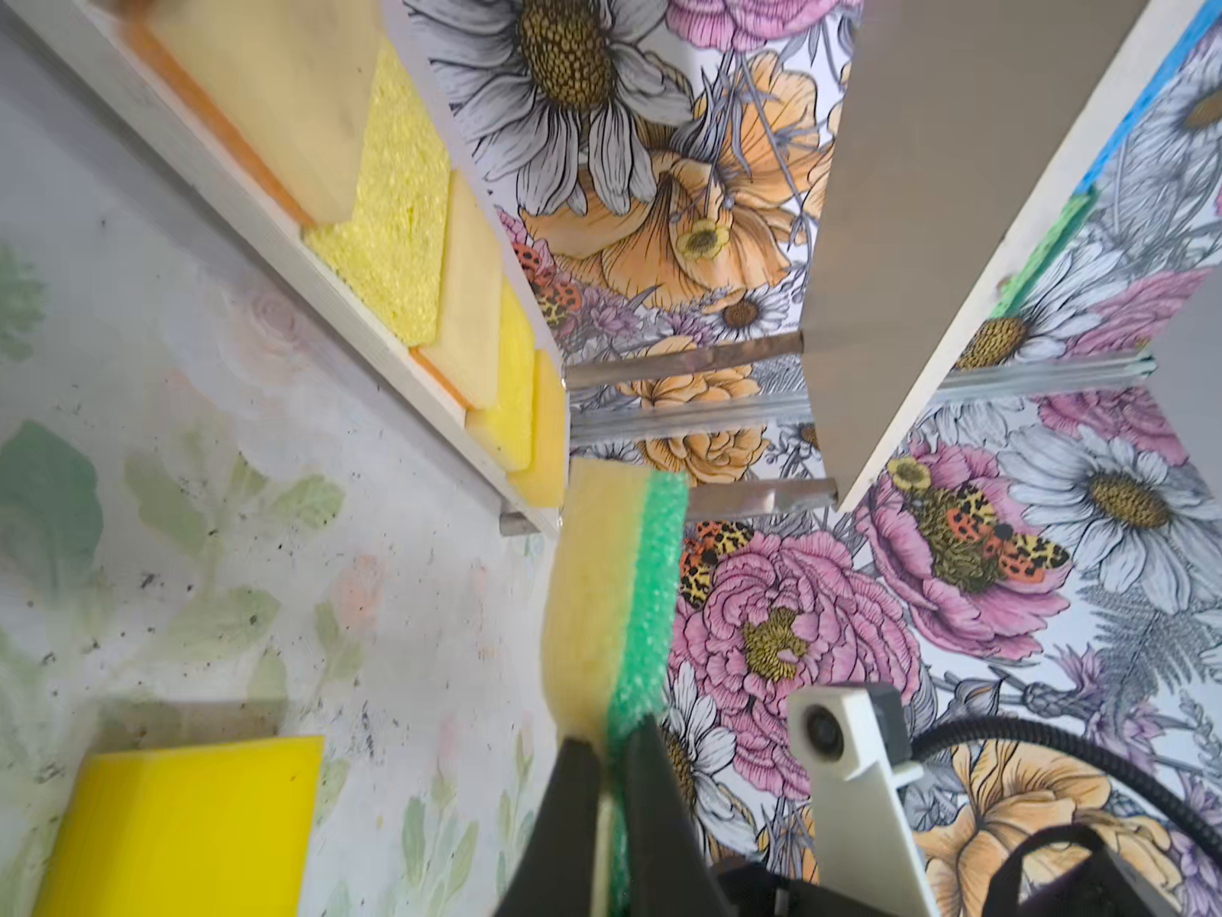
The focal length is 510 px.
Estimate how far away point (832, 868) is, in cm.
21.9
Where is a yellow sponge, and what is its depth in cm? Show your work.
Position in the image: (384, 250)
Edges: (368, 307), (391, 47)
Size in pixels = sqrt((391 - 368)**2 + (307 - 47)**2) = 261 px
Real size ~ 12.4 cm
Distance = focal length * real size / size in pixels = 510 * 12.4 / 261 = 24.2 cm
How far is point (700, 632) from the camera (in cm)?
77.5
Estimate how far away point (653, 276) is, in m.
0.701
